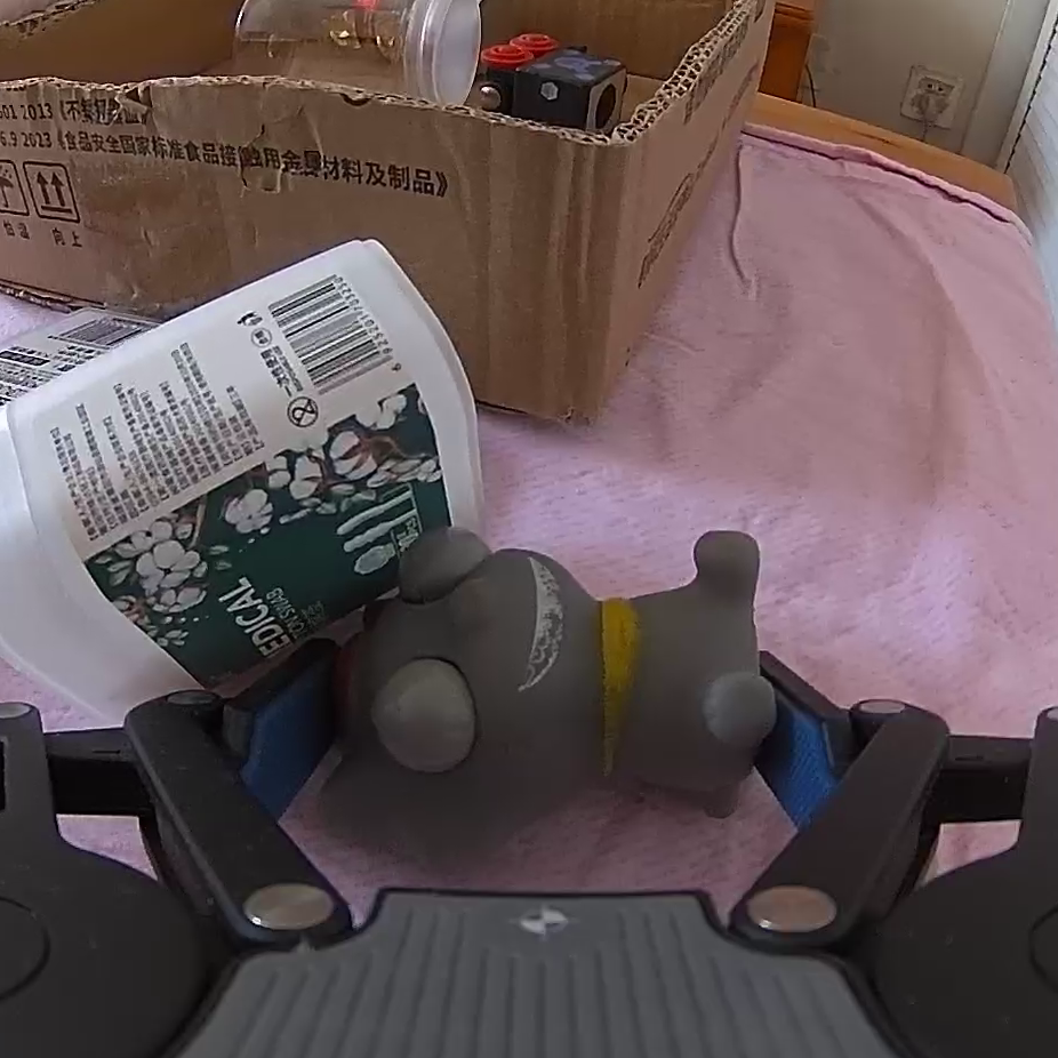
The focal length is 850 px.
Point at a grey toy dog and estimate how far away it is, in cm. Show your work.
Pixel: (498, 688)
Endpoints: (346, 691), (773, 696)
Size in pixels = √((773 − 346)² + (696 − 691)²) = 427 px
True size ≈ 6.1 cm
Distance from the camera = focal length × true size ÷ size in pixels = 850 × 6.1 ÷ 427 = 12.1 cm
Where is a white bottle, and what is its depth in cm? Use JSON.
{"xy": [161, 518], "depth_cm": 10.9}
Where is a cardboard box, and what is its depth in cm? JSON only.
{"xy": [79, 157], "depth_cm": 19.1}
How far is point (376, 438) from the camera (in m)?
0.120
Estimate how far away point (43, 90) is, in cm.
17.9
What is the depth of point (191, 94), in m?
0.167
